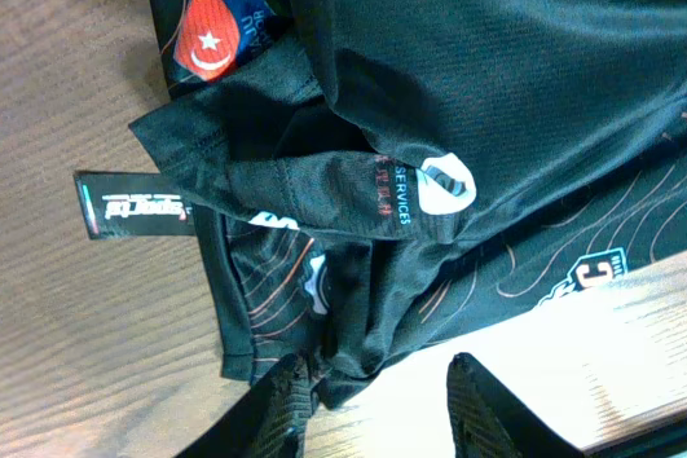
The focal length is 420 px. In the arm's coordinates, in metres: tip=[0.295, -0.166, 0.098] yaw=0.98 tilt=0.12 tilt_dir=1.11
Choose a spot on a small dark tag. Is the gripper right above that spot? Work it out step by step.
Small dark tag: at (135, 206)
Where the gripper would land: (355, 238)
Error right in the image ≈ -0.095 m
Error up in the image ≈ 0.000 m
Image right, in the arm's axes = (cos(yaw), sin(yaw)) = (cos(0.98), sin(0.98)) = (0.557, 0.830)
Image up, in the arm's axes = (-sin(yaw), cos(yaw)) = (-0.830, 0.557)
Move = error right * image right + error up * image up = -0.095 * (0.557, 0.830) + 0.000 * (-0.830, 0.557) = (-0.053, -0.079) m
New position = tip + move = (0.295, -0.166) + (-0.053, -0.079) = (0.242, -0.245) m
Distance to move = sqrt((-0.053)^2 + (-0.079)^2) = 0.095 m
Lined up (within 0.02 m)? 0.095 >= 0.02, so no
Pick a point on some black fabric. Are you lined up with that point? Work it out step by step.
Black fabric: at (600, 97)
Where the gripper would land: (355, 238)
Error right in the image ≈ 0.094 m
Error up in the image ≈ 0.049 m
Image right, in the arm's axes = (cos(yaw), sin(yaw)) = (cos(0.98), sin(0.98)) = (0.557, 0.830)
Image up, in the arm's axes = (-sin(yaw), cos(yaw)) = (-0.830, 0.557)
Move = error right * image right + error up * image up = 0.094 * (0.557, 0.830) + 0.049 * (-0.830, 0.557) = (0.012, 0.105) m
New position = tip + move = (0.295, -0.166) + (0.012, 0.105) = (0.307, -0.061) m
Distance to move = sqrt(0.012^2 + 0.105^2) = 0.106 m
Lined up (within 0.02 m)? 0.106 >= 0.02, so no
